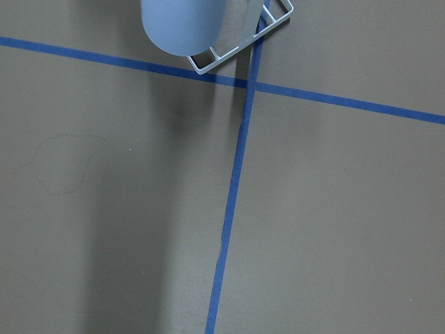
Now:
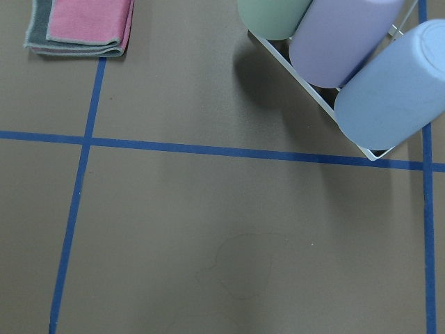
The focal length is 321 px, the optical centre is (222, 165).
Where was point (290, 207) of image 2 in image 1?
[114, 112]
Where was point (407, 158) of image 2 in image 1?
[233, 75]
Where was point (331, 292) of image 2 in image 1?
[142, 193]
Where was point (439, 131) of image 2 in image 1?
[269, 51]
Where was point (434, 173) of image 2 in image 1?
[256, 92]
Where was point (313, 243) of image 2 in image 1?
[131, 148]
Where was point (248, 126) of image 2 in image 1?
[81, 26]
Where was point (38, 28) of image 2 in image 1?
out of view
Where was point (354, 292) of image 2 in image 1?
[163, 195]
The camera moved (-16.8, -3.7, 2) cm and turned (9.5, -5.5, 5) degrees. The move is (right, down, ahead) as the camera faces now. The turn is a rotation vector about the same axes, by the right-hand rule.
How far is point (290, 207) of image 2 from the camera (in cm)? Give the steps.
Match in image 1: (114, 112)
Lens distortion: small
Corrected for the turn = (114, 112) rotated by (-9.5, 5.5, -5) degrees = (147, 174)
Parallax in x = 147 - 290 = -143 px
Pixels from centre = 147 - 222 = -75 px
Depth = (focal length × move right - pixels from centre × move ahead) / parallax = (321 × (-16.8) - (-75) × 2) / (-143) = (-5392.8 - (-150)) / (-143) = -5242.8 / (-143) = 36.7 cm
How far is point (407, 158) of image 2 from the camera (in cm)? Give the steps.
Match in image 1: (233, 75)
Lens distortion: small
Corrected for the turn = (233, 75) rotated by (-9.5, 5.5, -5) degrees = (258, 128)
Parallax in x = 258 - 407 = -149 px
Pixels from centre = 258 - 222 = 36 px
Depth = (focal length × move right - pixels from centre × move ahead) / parallax = (321 × (-16.8) - 36 × 2) / (-149) = (-5392.8 - 72) / (-149) = -5464.8 / (-149) = 36.7 cm
